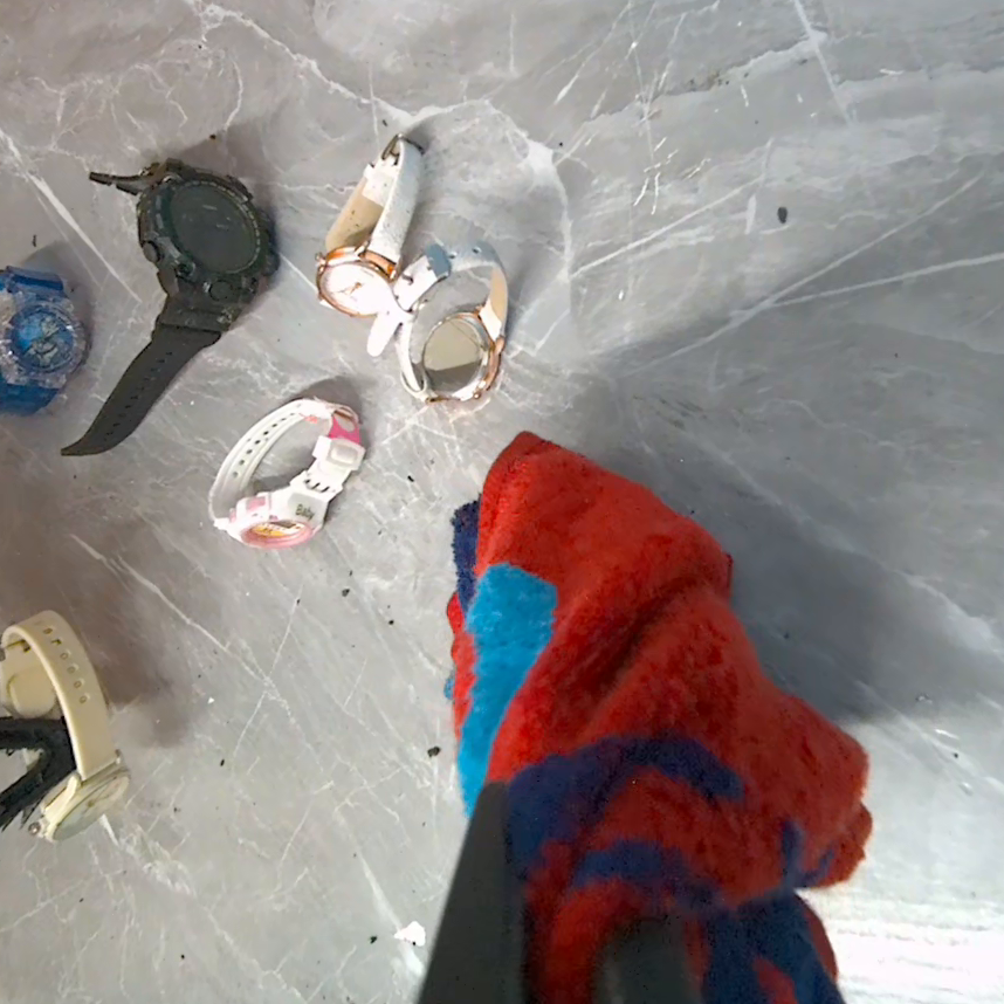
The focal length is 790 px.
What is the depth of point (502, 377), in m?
0.287
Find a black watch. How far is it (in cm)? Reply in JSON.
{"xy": [206, 236], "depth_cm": 31.5}
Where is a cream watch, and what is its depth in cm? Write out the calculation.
Position in the image: (362, 255)
Endpoints: (349, 313), (386, 147)
Apparent size = sqrt((386 - 349)^2 + (313 - 147)^2) = 170 px
True size: about 6.3 cm
Depth = focal length * true size / apparent size = 790 * 6.3 / 170 = 29.3 cm
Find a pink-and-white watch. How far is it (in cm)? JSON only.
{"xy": [268, 518], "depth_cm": 29.3}
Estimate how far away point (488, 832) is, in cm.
8.1
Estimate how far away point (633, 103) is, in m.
0.273
